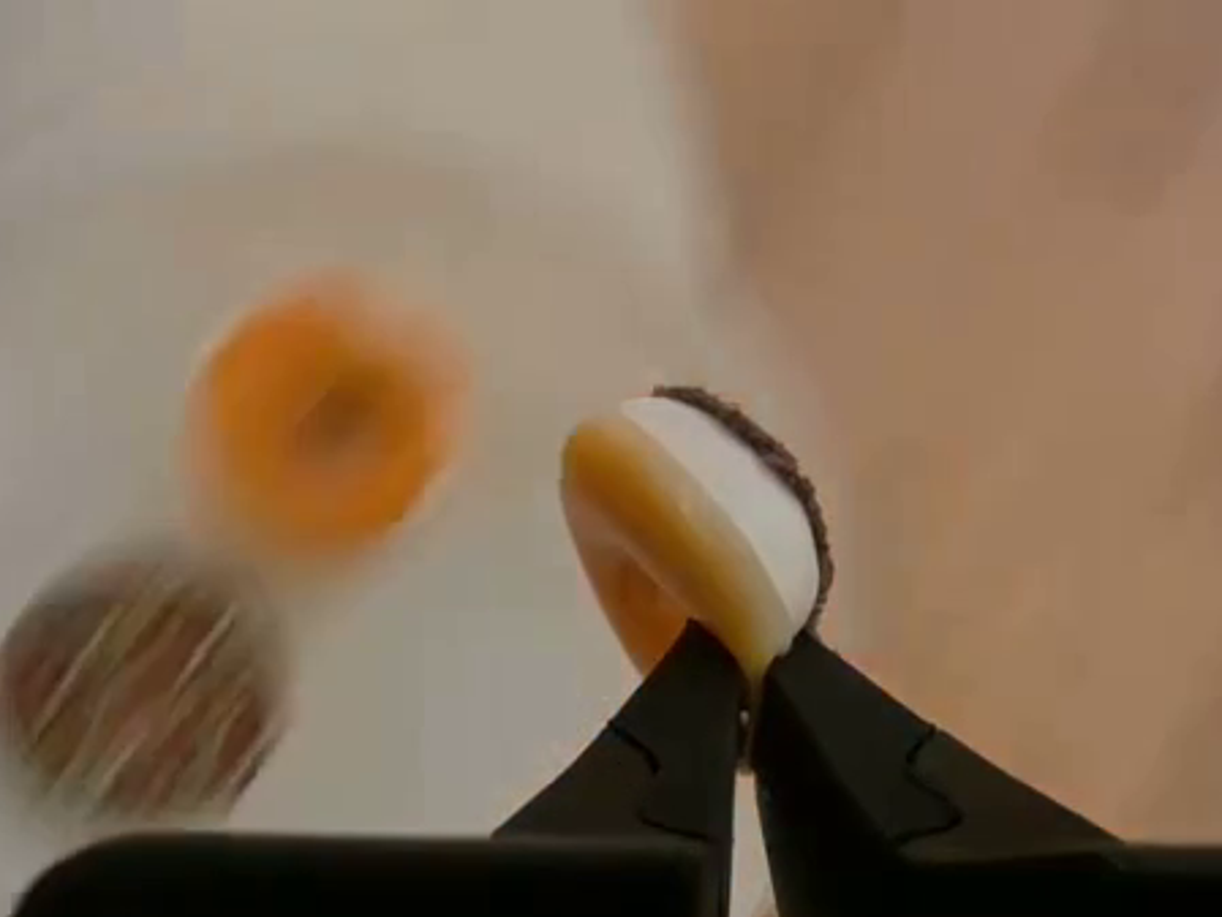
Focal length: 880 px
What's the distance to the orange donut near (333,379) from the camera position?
Somewhere near 0.145 m.
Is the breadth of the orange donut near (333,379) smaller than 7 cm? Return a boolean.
True
